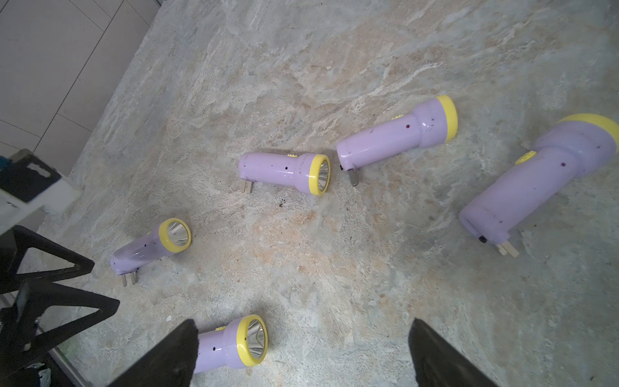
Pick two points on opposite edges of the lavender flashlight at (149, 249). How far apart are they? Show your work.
Actual span ≈ 12.8 cm
Edge pixels: (115, 273), (187, 225)
Span in the image = √((187 − 115)² + (273 − 225)²) = 87 px
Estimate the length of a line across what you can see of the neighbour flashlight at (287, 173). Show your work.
Actual span ≈ 12.3 cm
Edge pixels: (239, 171), (330, 175)
Span in the image = √((330 − 239)² + (175 − 171)²) = 91 px
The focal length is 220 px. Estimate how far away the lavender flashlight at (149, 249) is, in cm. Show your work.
Distance from the camera = focal length × actual span ÷ span in the image = 220 × 12.8 ÷ 87 = 32.4 cm
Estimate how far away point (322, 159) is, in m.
0.25
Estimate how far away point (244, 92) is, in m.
0.39
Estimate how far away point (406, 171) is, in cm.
25.8
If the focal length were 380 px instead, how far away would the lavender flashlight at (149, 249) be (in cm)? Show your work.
Distance from the camera = focal length × actual span ÷ span in the image = 380 × 12.8 ÷ 87 = 55.9 cm
